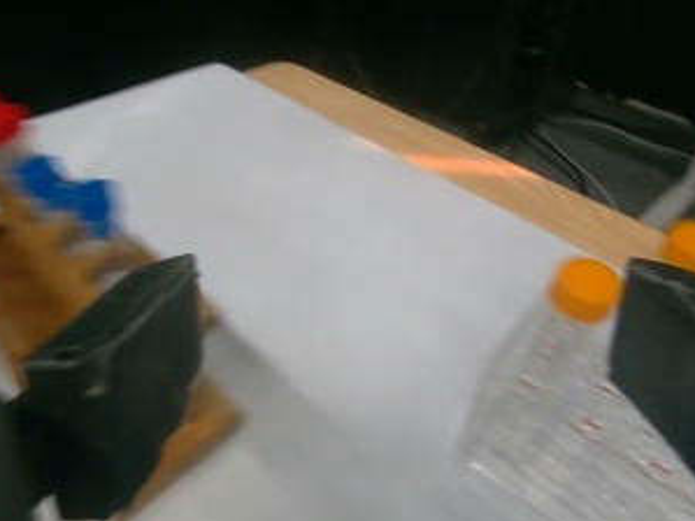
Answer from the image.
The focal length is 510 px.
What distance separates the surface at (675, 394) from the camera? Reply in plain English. The distance between the camera and the surface at (675, 394) comes out to 3.0 inches.
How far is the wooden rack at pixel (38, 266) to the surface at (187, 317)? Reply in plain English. Measured point to point, the wooden rack at pixel (38, 266) and the surface at (187, 317) are 6.7 inches apart.
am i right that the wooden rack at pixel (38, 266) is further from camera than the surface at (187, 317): yes
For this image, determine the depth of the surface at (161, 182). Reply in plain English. From the viewpoint of this photo, the surface at (161, 182) is 16.0 inches away.
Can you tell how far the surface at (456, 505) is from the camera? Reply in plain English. From the viewpoint of this photo, the surface at (456, 505) is 8.9 inches away.
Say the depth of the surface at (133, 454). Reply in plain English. Relative to the camera, the surface at (133, 454) sits at a depth of 2.7 inches.
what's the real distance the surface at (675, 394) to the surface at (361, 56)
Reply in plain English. The surface at (675, 394) and the surface at (361, 56) sit about 64.1 inches from each other.
